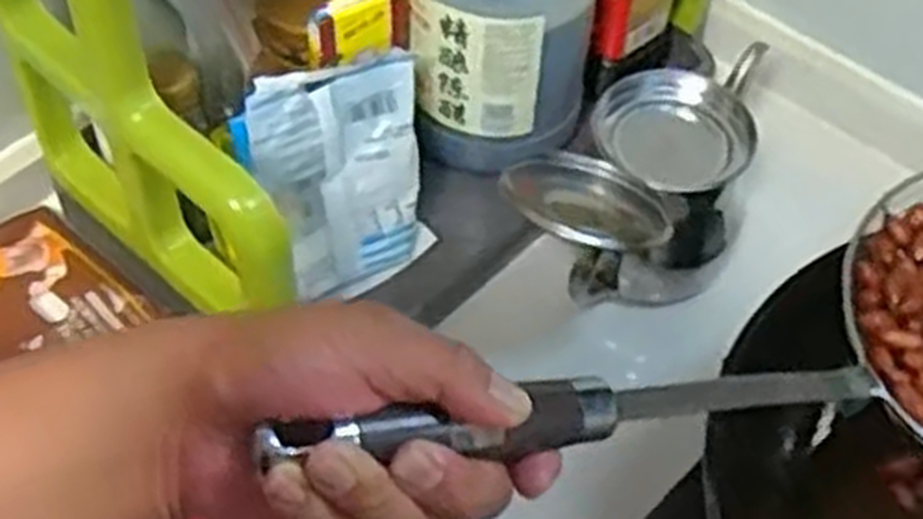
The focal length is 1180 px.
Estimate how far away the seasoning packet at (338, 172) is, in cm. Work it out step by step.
Opposite edges: (332, 68), (332, 297)
Physical span ≈ 13.5 cm
Span in the image = 297 - 68 = 229 px
Distance = focal length × physical span / span in the image = 1180 × 13.5 / 229 = 69.6 cm
